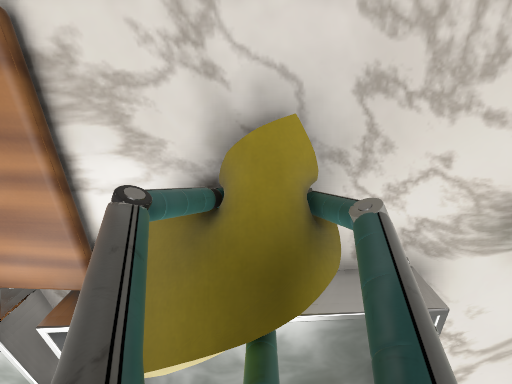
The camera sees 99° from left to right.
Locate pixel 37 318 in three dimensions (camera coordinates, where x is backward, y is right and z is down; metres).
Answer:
(-0.221, -0.220, 0.127)

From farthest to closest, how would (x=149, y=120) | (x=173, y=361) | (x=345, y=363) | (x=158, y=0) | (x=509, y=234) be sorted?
1. (x=345, y=363)
2. (x=509, y=234)
3. (x=149, y=120)
4. (x=158, y=0)
5. (x=173, y=361)

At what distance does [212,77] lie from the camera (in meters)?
0.143

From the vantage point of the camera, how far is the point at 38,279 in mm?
199

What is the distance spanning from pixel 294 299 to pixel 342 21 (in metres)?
0.156

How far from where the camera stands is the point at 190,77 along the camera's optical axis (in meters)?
0.143

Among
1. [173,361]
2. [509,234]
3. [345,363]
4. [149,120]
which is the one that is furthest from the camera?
[345,363]

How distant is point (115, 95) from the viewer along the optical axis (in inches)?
5.83

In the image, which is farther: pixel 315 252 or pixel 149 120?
pixel 149 120

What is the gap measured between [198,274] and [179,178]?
88 millimetres

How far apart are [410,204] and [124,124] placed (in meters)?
0.228

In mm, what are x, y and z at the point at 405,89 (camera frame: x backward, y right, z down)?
(-143, 98, -67)

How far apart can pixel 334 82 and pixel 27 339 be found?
1.152ft

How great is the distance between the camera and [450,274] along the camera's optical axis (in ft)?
0.678

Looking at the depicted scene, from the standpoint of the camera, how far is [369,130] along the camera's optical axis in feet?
0.507

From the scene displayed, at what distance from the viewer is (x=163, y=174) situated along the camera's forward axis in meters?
0.171

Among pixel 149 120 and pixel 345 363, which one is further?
pixel 345 363

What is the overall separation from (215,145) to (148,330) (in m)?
0.117

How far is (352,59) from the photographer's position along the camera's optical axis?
137 mm

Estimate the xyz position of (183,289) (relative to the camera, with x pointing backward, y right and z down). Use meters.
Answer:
(-0.108, -0.036, 0.048)

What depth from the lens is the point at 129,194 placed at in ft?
0.284

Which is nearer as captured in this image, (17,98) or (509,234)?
(17,98)

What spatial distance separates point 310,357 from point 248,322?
21.9 cm
